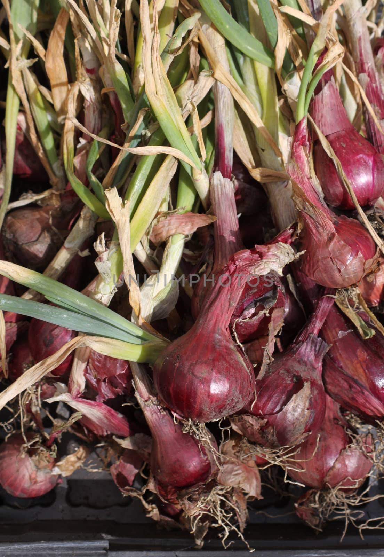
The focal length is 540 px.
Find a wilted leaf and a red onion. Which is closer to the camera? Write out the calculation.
Wilted leaf: pixel (178, 225), depth ≈ 38.4 cm
Red onion: pixel (212, 347), depth ≈ 33.5 cm
Comparison: 33.5 < 38.4
Answer: red onion
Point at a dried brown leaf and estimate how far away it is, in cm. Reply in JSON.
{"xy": [125, 245], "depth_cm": 36.4}
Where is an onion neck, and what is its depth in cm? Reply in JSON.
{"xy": [225, 220], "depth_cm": 38.7}
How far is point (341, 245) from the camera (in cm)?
35.2
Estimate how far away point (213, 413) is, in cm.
33.3
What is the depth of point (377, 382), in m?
0.37
